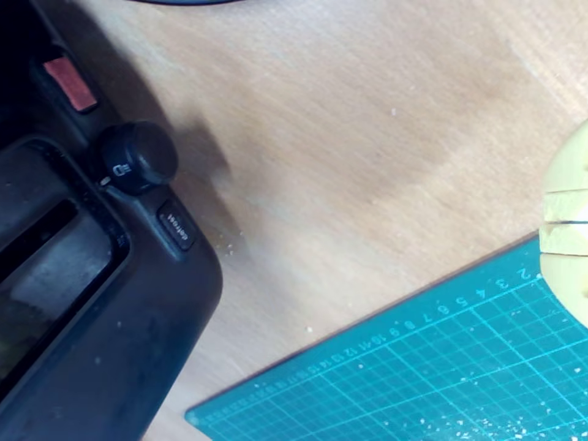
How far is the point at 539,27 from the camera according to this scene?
0.208 metres

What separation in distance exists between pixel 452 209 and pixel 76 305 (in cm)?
20.4

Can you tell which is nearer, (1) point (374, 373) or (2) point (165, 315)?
(2) point (165, 315)

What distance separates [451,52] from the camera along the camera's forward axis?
22.4 cm

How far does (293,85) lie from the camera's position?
0.836ft

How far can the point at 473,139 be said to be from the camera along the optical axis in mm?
243

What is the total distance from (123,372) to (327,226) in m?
0.149

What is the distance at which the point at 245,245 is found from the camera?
33.2 cm

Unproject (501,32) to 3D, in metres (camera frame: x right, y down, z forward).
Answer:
(0.094, -0.085, 0.214)

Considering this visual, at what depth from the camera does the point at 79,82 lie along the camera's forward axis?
23.0 centimetres

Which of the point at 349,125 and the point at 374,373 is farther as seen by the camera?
the point at 374,373

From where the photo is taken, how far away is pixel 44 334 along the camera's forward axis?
190 mm

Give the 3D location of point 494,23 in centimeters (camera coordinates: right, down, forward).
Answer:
(9.1, -8.9, 21.3)

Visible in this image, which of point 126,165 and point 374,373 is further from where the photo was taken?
point 374,373

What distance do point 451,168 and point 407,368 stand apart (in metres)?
0.171

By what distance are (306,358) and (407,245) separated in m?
0.147

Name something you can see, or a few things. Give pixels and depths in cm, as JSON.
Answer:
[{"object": "mat", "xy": [462, 380], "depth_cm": 34.2}]

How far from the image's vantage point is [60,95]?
221mm
